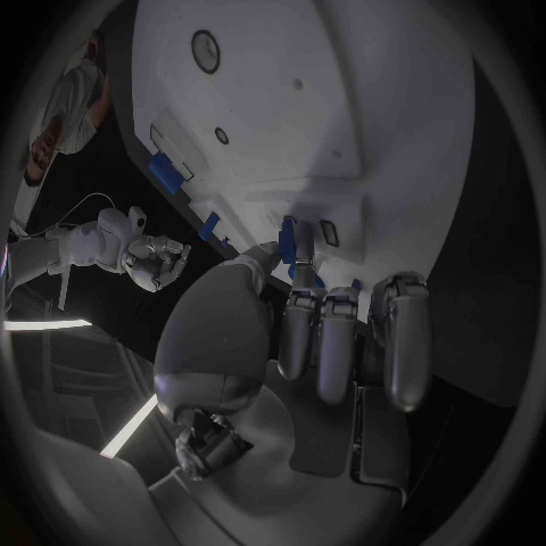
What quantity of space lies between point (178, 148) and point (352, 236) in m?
0.175

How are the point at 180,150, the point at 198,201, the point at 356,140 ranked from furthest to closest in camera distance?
the point at 198,201 > the point at 180,150 > the point at 356,140

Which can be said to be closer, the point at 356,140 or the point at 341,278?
the point at 356,140

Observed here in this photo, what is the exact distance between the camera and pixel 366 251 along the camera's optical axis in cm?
11.0

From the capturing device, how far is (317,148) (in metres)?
0.065

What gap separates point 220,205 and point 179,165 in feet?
0.232

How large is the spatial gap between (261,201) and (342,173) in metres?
0.083

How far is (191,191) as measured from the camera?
24.9cm

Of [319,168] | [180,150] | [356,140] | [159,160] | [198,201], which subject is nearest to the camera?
[356,140]

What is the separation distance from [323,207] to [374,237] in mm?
41

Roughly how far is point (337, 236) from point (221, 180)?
139 mm

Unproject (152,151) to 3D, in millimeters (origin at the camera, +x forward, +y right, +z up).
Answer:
(194, -222, 178)

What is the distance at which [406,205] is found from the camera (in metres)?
0.061

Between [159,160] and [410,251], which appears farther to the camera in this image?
[159,160]

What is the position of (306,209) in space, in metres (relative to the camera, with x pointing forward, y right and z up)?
(0.107, 0.023, 0.037)

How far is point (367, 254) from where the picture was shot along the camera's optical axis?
0.111m

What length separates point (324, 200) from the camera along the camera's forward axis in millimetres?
92

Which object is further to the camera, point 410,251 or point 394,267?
point 394,267

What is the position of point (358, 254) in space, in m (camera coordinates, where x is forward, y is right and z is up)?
(0.106, 0.063, 0.012)

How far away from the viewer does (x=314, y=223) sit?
0.373ft

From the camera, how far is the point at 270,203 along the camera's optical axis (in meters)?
0.128

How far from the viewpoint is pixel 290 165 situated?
0.275 ft

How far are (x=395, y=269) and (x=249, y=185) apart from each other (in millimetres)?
143
